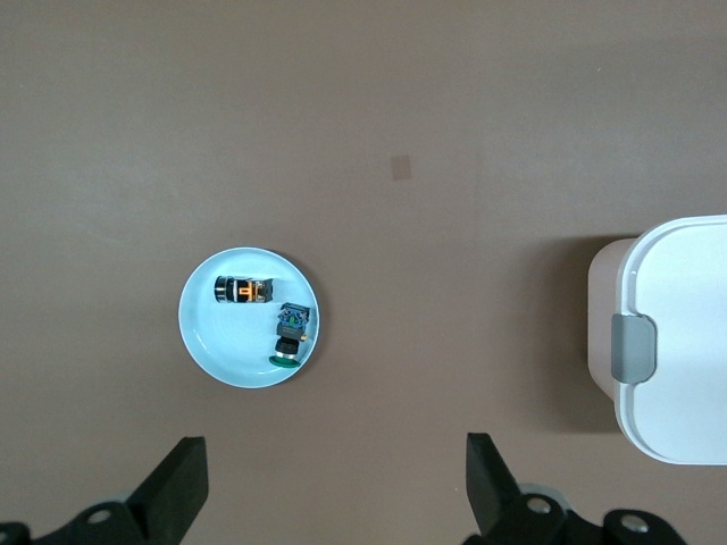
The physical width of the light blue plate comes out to 186 mm.
